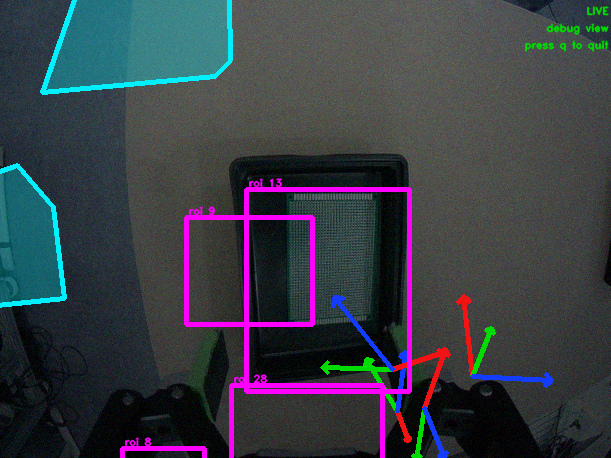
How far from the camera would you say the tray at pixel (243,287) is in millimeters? 261 mm
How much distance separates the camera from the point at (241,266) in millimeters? 257 mm
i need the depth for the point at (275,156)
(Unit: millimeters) 247 mm
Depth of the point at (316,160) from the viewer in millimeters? 253 mm
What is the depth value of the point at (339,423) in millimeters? 343 mm
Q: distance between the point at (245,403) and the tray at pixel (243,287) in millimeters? 144 mm
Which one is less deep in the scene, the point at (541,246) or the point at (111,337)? The point at (541,246)
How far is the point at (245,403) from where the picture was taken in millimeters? 319 mm
